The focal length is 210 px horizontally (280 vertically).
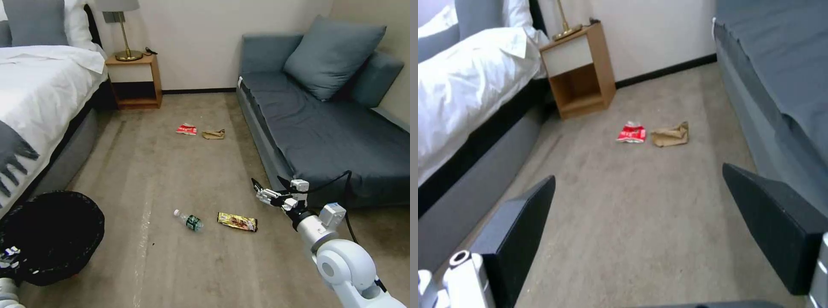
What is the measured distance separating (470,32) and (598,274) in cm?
151.9

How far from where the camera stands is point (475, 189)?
1.023 m

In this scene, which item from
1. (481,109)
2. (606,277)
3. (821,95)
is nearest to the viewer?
(821,95)

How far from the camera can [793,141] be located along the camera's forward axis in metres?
0.355

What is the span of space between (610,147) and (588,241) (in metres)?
0.488

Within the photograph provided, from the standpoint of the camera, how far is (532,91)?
4.896ft

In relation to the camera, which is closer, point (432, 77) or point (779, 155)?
point (779, 155)

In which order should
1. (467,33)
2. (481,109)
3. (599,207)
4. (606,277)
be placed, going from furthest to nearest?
(467,33) > (481,109) > (599,207) > (606,277)

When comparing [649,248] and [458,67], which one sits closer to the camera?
[649,248]

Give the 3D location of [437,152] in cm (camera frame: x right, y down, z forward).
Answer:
(-75.1, 0.2, 84.6)

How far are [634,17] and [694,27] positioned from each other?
0.443 m

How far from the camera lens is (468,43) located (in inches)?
50.52

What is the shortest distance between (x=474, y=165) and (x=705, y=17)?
1589 millimetres

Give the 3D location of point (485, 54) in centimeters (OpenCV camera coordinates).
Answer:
(-75.5, -39.8, 114.7)

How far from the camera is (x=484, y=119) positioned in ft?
3.507

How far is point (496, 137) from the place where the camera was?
1.180 metres

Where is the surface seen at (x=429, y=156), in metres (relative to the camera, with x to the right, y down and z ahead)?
(-0.757, 0.015, 0.822)

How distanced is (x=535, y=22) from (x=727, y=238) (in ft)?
5.790

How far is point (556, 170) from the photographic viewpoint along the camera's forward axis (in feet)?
3.801

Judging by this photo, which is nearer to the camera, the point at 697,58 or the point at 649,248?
the point at 649,248

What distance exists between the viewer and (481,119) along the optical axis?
3.455 ft

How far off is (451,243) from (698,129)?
3.907 ft

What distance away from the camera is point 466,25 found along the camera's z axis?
56.51 inches
